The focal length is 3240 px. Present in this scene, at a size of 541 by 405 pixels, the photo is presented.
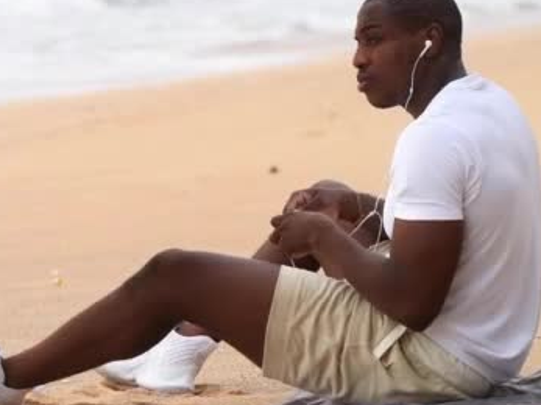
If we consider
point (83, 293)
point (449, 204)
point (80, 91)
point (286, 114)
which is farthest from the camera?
point (80, 91)

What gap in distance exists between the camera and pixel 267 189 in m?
18.1

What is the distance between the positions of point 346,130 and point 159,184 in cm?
254

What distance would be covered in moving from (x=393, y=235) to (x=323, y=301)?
1.59 feet

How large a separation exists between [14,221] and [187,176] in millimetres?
2127

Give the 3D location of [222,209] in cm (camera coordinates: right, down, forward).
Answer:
(-26, 4, 1719)

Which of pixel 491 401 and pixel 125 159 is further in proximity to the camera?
pixel 125 159

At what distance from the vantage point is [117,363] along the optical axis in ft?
32.1

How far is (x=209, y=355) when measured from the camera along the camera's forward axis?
10.7 metres

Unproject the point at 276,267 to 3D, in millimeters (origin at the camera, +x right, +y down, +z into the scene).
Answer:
(16, 166, 8314)

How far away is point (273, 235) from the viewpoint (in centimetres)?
837

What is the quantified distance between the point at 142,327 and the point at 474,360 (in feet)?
2.81

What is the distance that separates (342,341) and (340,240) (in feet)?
1.22

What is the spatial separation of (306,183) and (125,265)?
3637 mm

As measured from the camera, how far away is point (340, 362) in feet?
27.2

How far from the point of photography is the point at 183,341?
9.65 meters

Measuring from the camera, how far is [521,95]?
22445mm

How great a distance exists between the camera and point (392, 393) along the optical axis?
834cm

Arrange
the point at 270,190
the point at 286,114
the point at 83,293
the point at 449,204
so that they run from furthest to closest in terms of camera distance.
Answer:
the point at 286,114
the point at 270,190
the point at 83,293
the point at 449,204

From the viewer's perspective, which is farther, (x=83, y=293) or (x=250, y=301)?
(x=83, y=293)

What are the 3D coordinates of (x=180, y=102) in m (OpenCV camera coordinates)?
(-0.69, -0.77, 24.76)

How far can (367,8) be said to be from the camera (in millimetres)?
8210
